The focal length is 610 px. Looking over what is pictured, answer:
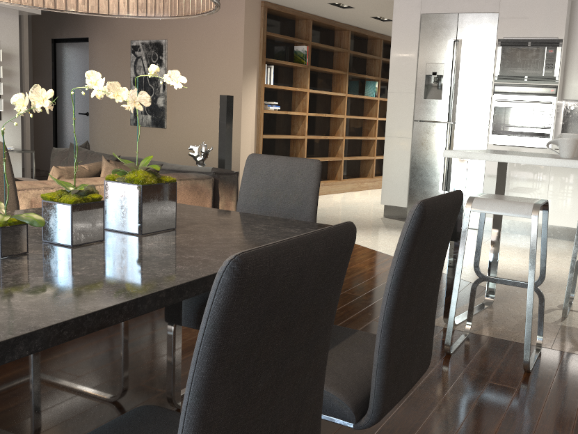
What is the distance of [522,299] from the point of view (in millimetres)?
4004

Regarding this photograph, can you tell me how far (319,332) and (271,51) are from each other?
24.7 ft

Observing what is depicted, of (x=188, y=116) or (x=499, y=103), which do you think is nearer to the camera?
(x=499, y=103)

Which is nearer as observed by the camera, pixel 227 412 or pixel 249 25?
pixel 227 412

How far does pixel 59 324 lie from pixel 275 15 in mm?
7572

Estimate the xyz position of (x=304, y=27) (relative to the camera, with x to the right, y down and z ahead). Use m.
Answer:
(0.22, -2.58, 8.36)

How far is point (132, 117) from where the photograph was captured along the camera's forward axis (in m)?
8.91

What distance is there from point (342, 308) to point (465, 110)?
146 inches

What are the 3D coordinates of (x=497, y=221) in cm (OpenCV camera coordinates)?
(134, 3, 380)

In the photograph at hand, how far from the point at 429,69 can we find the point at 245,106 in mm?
2295

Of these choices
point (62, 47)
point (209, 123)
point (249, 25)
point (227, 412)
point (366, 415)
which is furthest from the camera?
point (62, 47)

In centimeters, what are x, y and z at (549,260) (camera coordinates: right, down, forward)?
(232, 39, 523)

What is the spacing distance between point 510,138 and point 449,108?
0.77 meters

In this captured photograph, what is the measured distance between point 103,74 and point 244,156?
2966 millimetres

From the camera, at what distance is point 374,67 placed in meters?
9.81

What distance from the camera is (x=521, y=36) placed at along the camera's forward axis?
6169 mm

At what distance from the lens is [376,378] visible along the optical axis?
4.72 ft

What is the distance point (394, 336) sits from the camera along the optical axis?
1442 mm

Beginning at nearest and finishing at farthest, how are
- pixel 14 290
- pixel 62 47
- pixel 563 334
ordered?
pixel 14 290 < pixel 563 334 < pixel 62 47

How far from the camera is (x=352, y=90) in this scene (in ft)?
31.8

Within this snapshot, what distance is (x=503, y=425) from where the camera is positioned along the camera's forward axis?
7.56ft

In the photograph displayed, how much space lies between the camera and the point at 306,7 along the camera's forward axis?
778 centimetres

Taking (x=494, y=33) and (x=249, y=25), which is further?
(x=249, y=25)
